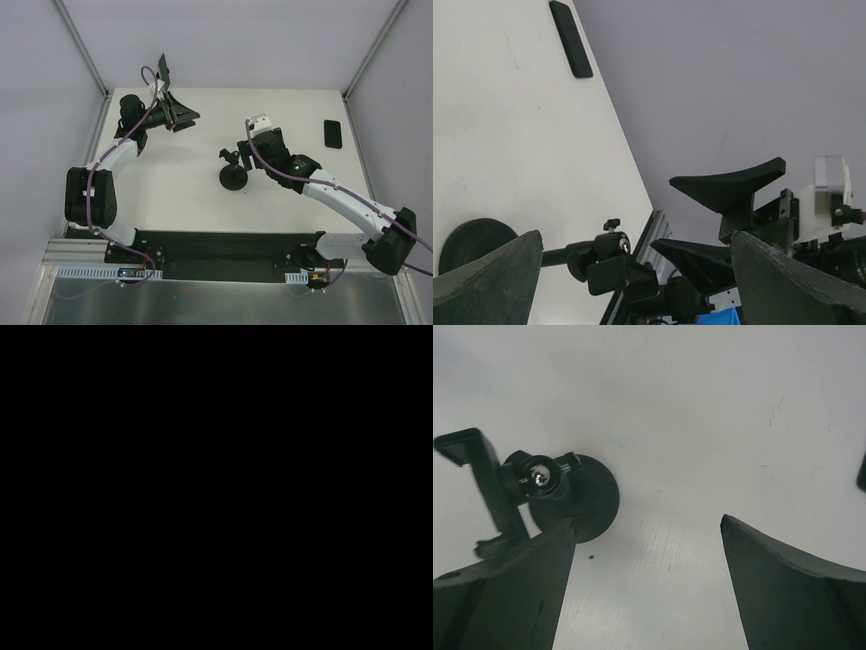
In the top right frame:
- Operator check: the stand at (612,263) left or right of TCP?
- left
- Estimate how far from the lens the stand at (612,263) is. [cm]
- approximately 30.5 cm
